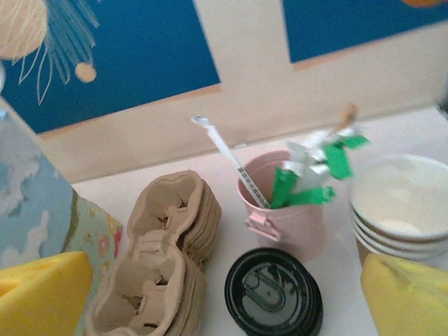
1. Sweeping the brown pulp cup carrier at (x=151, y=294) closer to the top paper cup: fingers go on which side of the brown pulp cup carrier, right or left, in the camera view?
left
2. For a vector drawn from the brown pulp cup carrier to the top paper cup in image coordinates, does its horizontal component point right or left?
right
